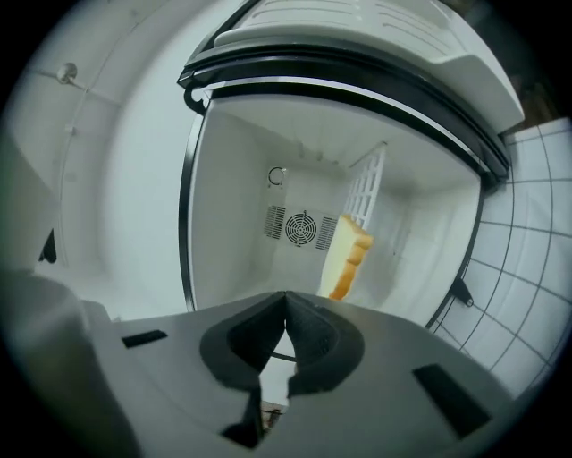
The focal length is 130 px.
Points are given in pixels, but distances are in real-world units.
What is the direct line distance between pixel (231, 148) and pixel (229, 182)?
5.7 cm
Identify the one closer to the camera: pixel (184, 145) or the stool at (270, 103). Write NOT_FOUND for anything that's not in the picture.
NOT_FOUND
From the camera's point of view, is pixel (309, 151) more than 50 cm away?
no
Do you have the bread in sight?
yes
